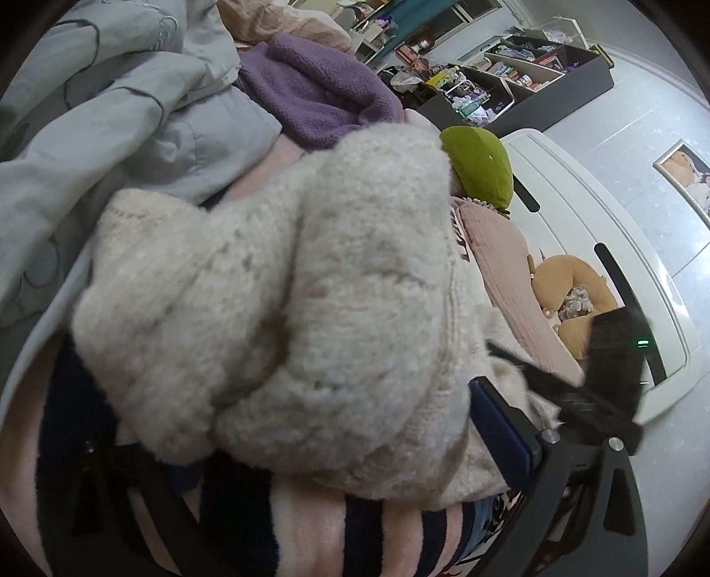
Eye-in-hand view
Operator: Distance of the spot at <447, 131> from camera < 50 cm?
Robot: no
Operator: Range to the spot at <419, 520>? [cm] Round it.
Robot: 12 cm
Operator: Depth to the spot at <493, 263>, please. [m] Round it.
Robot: 0.59 m
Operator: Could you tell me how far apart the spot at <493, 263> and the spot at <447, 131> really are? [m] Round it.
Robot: 0.60 m
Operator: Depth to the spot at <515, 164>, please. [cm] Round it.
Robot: 110 cm
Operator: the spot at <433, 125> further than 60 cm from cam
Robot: yes
